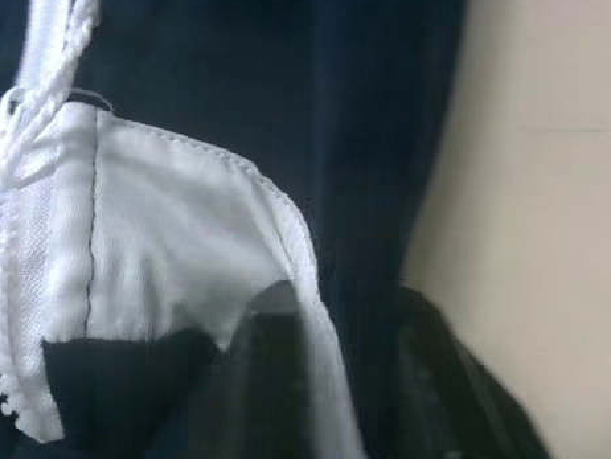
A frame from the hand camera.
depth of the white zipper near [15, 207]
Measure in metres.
0.094 m
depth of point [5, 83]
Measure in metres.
0.106 m
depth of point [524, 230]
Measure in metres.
0.100 m
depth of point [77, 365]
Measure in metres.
0.084 m
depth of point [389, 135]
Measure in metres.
0.081 m
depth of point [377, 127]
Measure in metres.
0.082 m
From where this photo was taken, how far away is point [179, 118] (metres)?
0.103 m
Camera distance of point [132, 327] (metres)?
0.086 m
